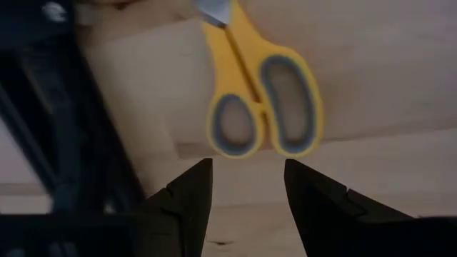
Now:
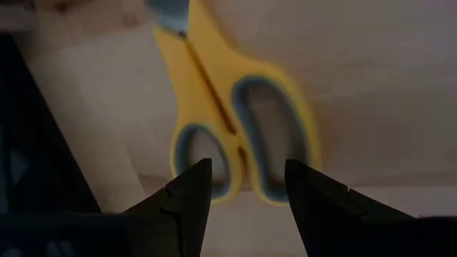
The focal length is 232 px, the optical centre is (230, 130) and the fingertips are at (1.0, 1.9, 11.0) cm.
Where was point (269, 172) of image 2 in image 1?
[286, 131]
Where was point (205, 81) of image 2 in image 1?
[239, 60]
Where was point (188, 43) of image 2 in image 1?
[227, 32]
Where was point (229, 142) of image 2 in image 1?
[255, 107]
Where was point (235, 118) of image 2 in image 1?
[261, 89]
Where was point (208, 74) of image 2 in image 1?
[241, 55]
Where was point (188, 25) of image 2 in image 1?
[229, 19]
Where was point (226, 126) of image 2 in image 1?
[254, 96]
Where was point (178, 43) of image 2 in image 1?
[221, 32]
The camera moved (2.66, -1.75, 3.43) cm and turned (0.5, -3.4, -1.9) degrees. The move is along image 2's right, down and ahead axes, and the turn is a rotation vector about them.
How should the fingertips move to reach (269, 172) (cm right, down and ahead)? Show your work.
Match in image 1: (286, 131)
Lens distortion: small
Corrected for the turn = (286, 131) rotated by (-0.5, 3.4, 1.9) degrees = (301, 135)
Shift in y = 135 - 172 = -37 px
Pixels from centre = 135 - 130 = 5 px
Depth = (focal length * move down - pixels from centre * move ahead) / shift = (232 * (-1.75) - 5 * 3.43) / (-37) = (-406 - 17.15) / (-37) = -423.15 / (-37) = 11.4 cm
Right of the camera = (x - centre x) * depth / focal length = (269 - 230) * 11.4 / 232 = 1.9 cm
Down from the camera = (y - centre y) * depth / focal length = (172 - 130) * 11.4 / 232 = 2.1 cm
Offset = (right, down, depth) - fingertips = (1.9, 2.1, 11.4) - (1.0, 1.9, 11.0) = (0.9, 0.2, 0.4) cm
Between the fingers? yes
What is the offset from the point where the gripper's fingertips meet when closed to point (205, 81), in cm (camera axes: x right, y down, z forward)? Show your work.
Match in image 1: (239, 60)
Lens distortion: small
Corrected for the turn = (239, 60) rotated by (-0.5, 3.4, 1.9) degrees = (255, 62)
Shift in x = 255 - 205 = 50 px
Pixels from centre = 255 - 230 = 25 px
Depth = (focal length * move right - pixels from centre * move ahead) / shift = (232 * 2.66 - 25 * 3.43) / 50 = (617.12 - 85.75) / 50 = 531.37 / 50 = 10.6 cm
Right of the camera = (x - centre x) * depth / focal length = (205 - 230) * 10.6 / 232 = -1.1 cm
Down from the camera = (y - centre y) * depth / focal length = (81 - 130) * 10.6 / 232 = -2.2 cm
Offset = (right, down, depth) - fingertips = (-1.1, -2.2, 10.6) - (1.0, 1.9, 11.0) = (-2.1, -4.1, -0.4) cm
Between the fingers? no
